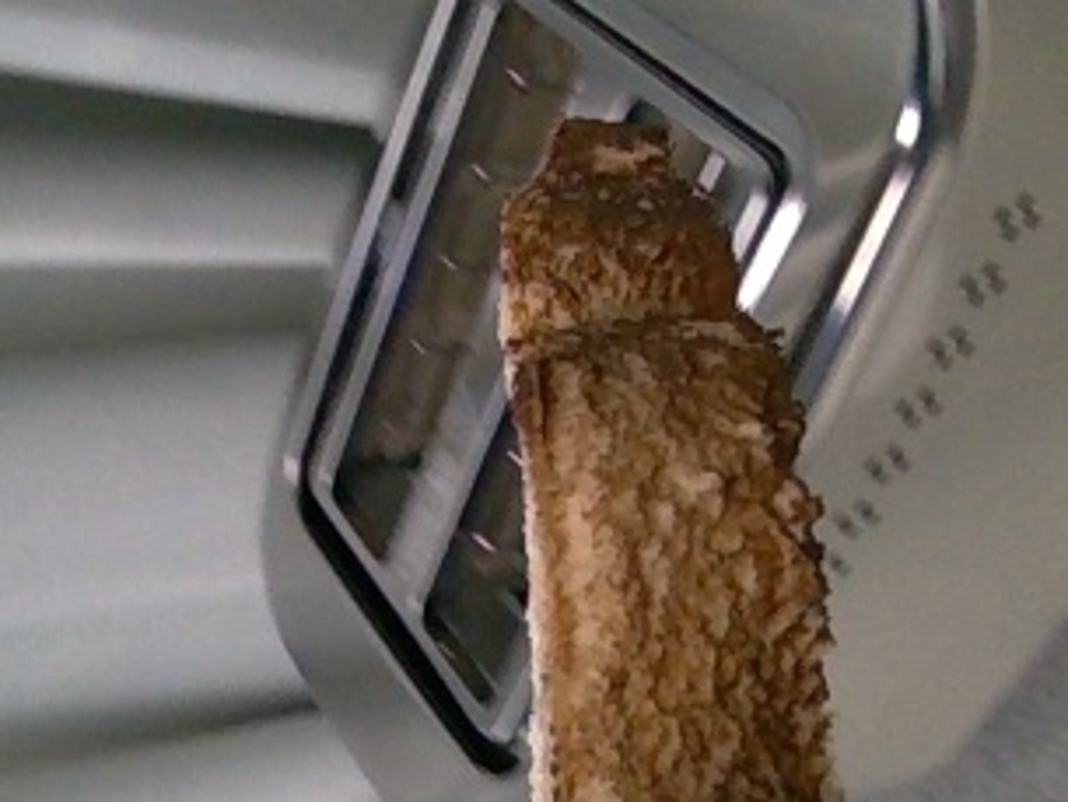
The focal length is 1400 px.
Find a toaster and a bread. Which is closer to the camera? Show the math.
Toaster: pixel (1017, 148), depth ≈ 23.9 cm
Bread: pixel (681, 775), depth ≈ 7.6 cm
Comparison: 7.6 < 23.9
Closer: bread
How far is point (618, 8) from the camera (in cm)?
28.0
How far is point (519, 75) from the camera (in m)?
0.309
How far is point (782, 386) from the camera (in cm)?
8.2
